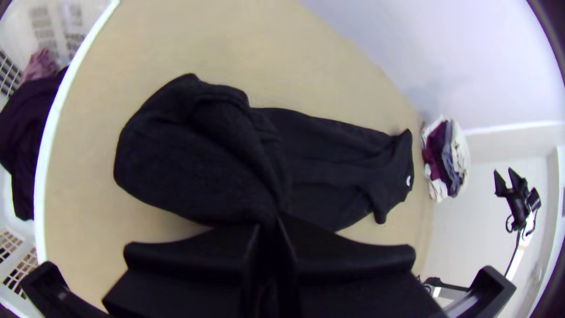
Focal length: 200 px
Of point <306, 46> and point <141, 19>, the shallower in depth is point <141, 19>.
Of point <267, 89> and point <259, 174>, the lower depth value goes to point <259, 174>.
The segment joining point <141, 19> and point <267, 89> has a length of 8.4 inches.
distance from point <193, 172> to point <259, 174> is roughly 1.4 inches
